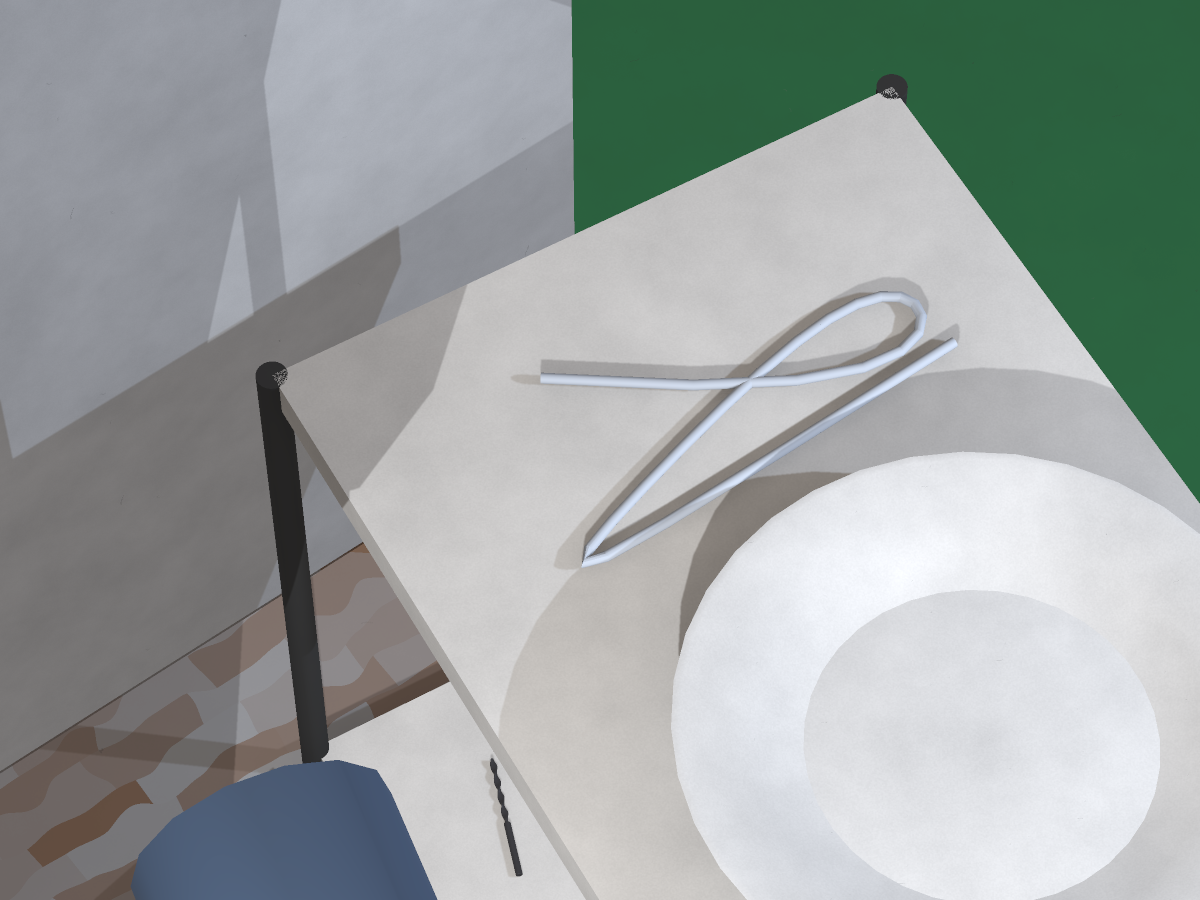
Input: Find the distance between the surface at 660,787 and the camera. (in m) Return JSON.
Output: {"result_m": 1.62}
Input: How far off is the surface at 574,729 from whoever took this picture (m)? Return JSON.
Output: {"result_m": 1.64}
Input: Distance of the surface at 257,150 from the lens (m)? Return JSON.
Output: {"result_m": 2.26}
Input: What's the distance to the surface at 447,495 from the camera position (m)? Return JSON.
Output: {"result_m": 1.69}
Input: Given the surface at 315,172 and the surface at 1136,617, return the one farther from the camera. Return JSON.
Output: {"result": "surface at 315,172"}
